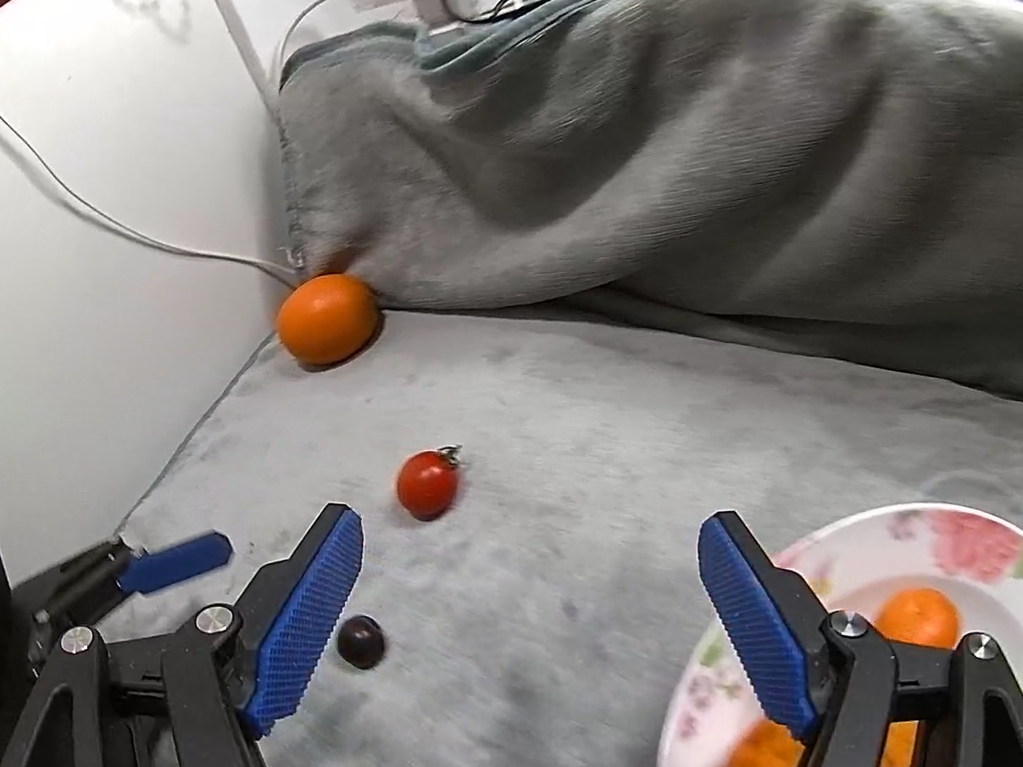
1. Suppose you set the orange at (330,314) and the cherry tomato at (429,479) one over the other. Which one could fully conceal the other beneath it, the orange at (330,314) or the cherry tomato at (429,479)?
the orange
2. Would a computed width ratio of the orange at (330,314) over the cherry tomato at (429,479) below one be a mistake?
yes
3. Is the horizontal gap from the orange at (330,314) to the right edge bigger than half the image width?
yes
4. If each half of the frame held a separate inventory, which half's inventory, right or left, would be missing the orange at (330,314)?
right
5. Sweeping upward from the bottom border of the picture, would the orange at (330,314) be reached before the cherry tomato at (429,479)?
no
